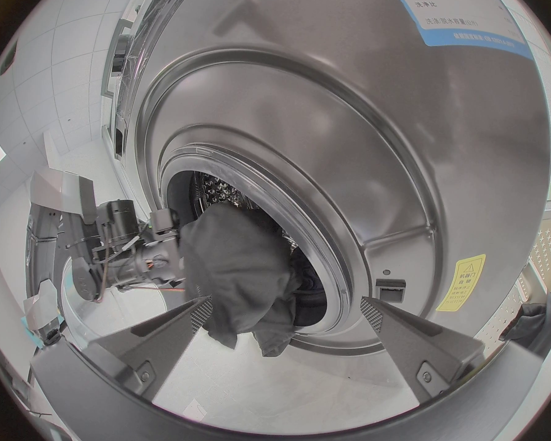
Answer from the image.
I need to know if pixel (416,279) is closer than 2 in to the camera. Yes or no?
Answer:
no
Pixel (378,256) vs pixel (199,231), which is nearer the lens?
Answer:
pixel (378,256)
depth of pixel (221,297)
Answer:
6.4 in
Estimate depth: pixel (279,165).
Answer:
3.7 in
